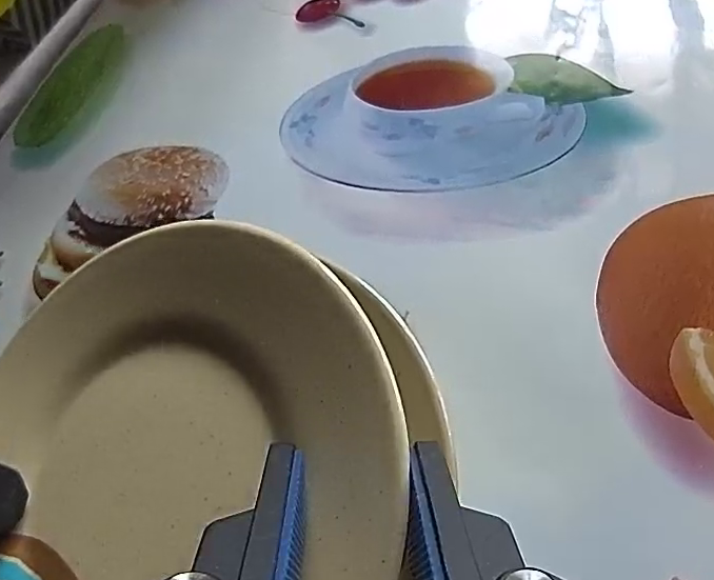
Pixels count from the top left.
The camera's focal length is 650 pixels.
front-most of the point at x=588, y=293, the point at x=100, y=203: the point at x=588, y=293
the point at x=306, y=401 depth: 0.13 m
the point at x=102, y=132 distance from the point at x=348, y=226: 0.16 m
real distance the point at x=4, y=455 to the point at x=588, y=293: 0.17 m
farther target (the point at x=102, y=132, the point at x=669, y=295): the point at x=102, y=132
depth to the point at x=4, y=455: 0.17 m
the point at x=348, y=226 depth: 0.20 m
